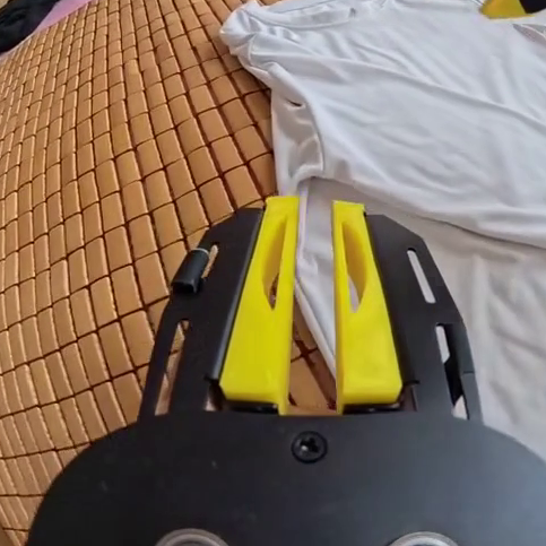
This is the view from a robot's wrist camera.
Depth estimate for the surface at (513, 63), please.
0.27 m
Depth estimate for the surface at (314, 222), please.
0.26 m
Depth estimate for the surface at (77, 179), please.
0.33 m
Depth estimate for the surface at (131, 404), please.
0.25 m
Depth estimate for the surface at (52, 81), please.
0.40 m
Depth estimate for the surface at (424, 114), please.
0.27 m
